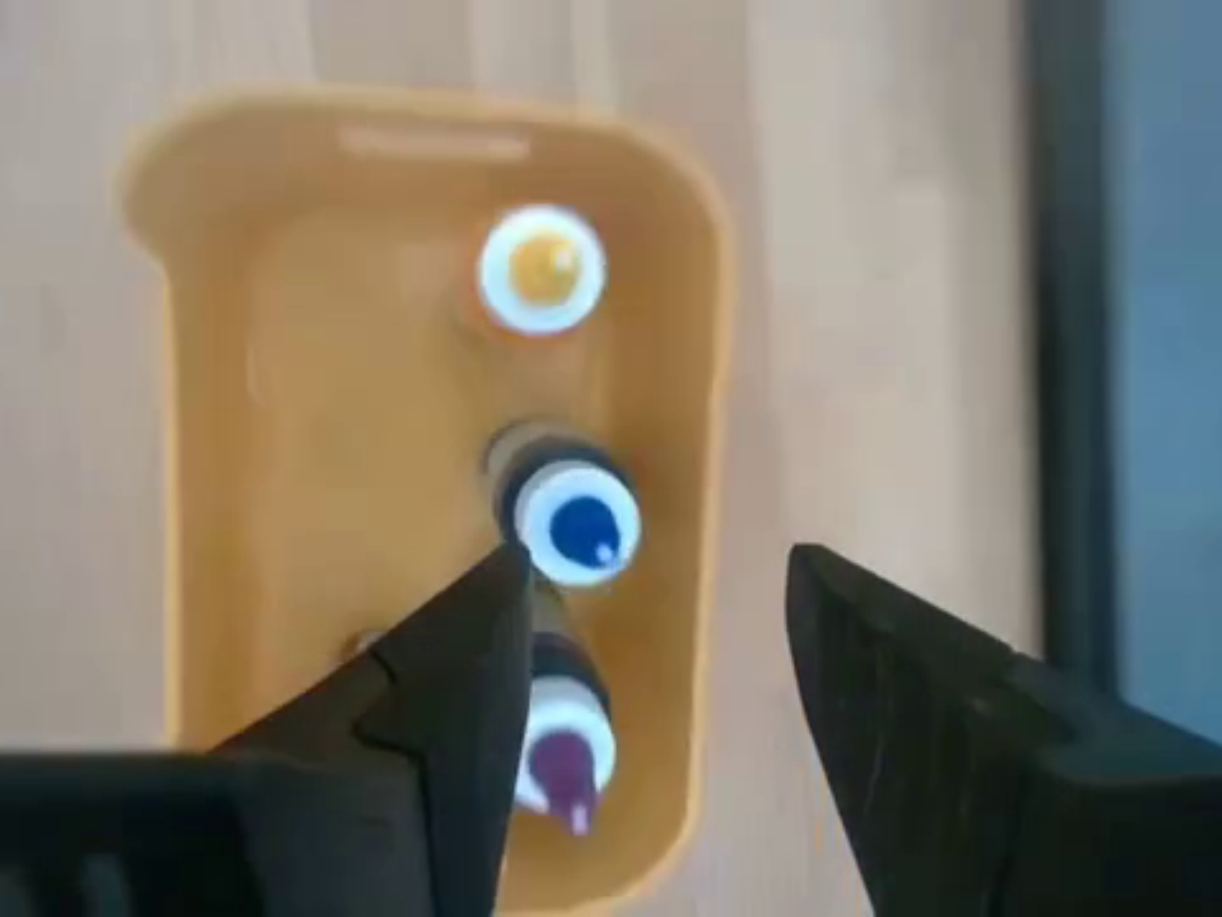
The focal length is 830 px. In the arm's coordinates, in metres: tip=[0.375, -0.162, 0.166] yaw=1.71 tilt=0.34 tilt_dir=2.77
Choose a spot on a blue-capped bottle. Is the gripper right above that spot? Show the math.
Blue-capped bottle: pixel (561, 487)
Going straight down, the gripper lands at: (557, 517)
Error right in the image ≈ 0.001 m
Error up in the image ≈ 0.006 m
Image right, in the arm's axes = (cos(yaw), sin(yaw)) = (cos(1.71), sin(1.71)) = (-0.139, 0.990)
Image up, in the arm's axes = (-sin(yaw), cos(yaw)) = (-0.990, -0.139)
Move = error right × image right + error up × image up = 0.001 × (-0.139, 0.990) + 0.006 × (-0.990, -0.139) = (-0.006, 0.000) m
New position = tip + move = (0.375, -0.162) + (-0.006, 0.000) = (0.369, -0.162) m
Length of the move = √((-0.006)² + 0.000²) = 0.006 m
Lined up (within 0.02 m)? 0.006 < 0.02, so yes
